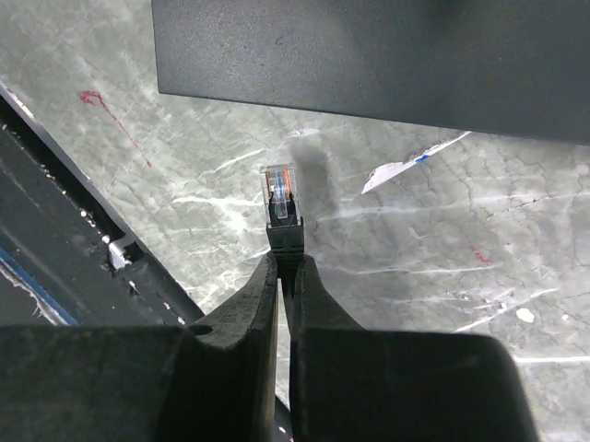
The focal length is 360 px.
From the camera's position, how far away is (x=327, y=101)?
112 millimetres

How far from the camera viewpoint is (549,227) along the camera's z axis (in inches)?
5.41

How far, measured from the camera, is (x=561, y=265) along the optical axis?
143 millimetres

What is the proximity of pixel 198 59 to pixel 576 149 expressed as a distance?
5.18 inches

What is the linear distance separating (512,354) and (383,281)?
6.9 centimetres

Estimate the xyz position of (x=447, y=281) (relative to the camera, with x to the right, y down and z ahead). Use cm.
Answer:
(6.2, 2.7, 15.5)

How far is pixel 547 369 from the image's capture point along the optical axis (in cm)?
16.4

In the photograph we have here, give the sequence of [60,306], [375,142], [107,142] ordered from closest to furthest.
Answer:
[375,142], [107,142], [60,306]

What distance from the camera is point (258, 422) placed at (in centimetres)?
7.4

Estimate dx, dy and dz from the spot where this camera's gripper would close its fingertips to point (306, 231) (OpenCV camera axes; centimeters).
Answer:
(0.7, -1.3, 0.8)

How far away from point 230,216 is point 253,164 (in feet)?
0.09

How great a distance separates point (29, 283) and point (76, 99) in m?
0.11

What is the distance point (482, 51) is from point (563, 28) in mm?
20

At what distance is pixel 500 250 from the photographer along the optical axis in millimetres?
145

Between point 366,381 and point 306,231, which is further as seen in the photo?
point 306,231

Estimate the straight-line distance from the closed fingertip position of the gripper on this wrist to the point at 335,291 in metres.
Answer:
0.03

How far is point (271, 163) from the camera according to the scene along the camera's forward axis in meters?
0.15

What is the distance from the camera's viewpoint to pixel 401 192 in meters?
0.14

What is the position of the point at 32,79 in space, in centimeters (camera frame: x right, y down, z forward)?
(-11.3, -5.9, 15.1)

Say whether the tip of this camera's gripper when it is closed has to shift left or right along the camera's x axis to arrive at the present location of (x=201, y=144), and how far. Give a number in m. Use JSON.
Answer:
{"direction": "left", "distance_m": 0.036}

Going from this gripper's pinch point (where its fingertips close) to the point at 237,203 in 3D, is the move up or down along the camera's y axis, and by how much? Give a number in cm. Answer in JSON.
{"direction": "up", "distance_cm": 2.5}

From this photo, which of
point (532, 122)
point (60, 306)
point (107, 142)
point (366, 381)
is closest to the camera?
point (366, 381)

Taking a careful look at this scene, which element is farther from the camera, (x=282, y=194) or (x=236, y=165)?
(x=236, y=165)

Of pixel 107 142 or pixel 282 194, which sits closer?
pixel 282 194

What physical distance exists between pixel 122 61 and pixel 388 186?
4.54 inches

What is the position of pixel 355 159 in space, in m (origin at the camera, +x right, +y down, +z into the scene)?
(0.021, -0.023, 0.140)

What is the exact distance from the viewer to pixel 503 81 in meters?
0.10
